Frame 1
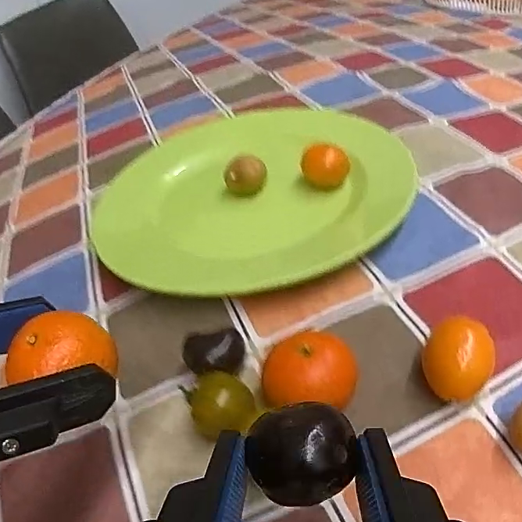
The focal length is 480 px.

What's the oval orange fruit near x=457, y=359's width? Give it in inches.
1.4 inches
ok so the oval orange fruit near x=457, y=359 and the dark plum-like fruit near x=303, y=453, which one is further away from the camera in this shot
the oval orange fruit
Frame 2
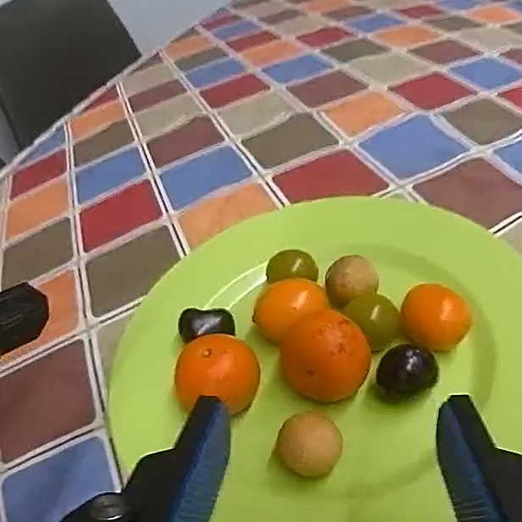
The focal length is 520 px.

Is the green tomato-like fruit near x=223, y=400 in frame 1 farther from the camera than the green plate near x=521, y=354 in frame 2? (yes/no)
no
